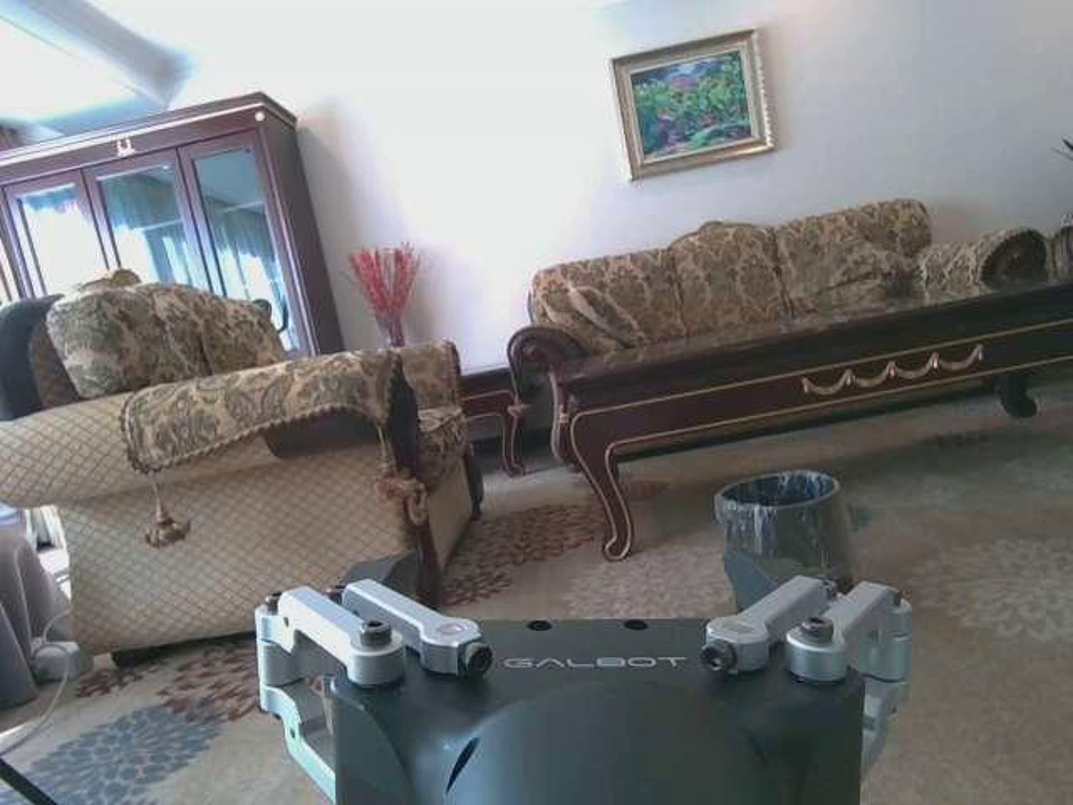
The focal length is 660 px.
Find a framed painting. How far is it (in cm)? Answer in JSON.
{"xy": [691, 96], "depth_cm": 354.8}
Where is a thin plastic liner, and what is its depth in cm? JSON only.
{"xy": [783, 519], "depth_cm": 111.8}
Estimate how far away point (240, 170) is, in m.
3.343
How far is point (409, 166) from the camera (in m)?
3.676
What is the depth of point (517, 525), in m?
2.263
